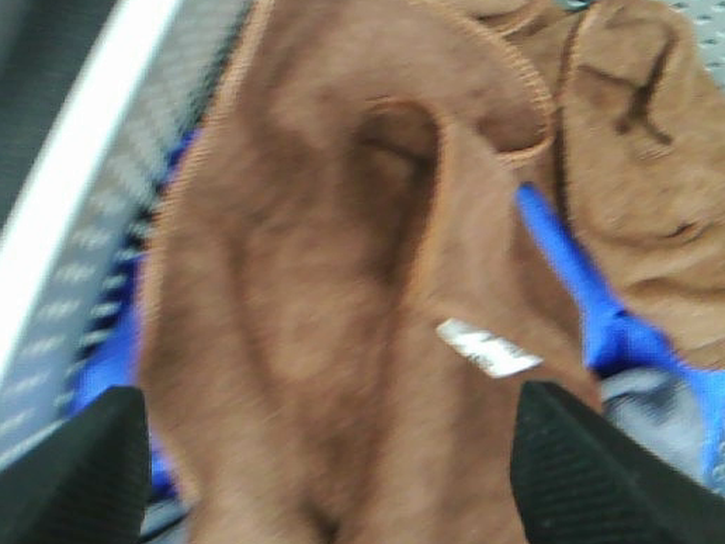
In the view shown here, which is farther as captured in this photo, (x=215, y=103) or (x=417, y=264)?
(x=215, y=103)

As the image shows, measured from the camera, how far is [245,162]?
236 mm

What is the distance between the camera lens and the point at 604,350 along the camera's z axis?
29.2 centimetres

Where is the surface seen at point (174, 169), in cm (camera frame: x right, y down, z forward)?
(-6.5, -3.6, 23.6)

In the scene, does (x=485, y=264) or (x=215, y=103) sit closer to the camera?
(x=485, y=264)

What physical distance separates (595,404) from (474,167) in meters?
0.091

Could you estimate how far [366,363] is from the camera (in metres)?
0.231

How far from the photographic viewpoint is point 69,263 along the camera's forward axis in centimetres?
17.3

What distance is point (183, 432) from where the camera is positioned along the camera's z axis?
0.207 m

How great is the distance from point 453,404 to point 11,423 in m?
0.131

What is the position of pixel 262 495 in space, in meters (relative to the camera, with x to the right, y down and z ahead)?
(-0.030, 0.066, 0.205)

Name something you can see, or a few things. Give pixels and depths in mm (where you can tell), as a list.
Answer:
- grey basket (80,256): 180 mm
- towel (332,227): 229 mm
- small white tag (486,347)

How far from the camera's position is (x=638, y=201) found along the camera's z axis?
0.269 metres

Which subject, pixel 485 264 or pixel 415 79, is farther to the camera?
pixel 415 79

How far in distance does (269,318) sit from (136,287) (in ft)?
0.161

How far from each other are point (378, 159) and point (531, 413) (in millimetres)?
143

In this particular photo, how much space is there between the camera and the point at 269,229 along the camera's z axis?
225 mm

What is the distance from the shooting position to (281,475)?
0.698 feet
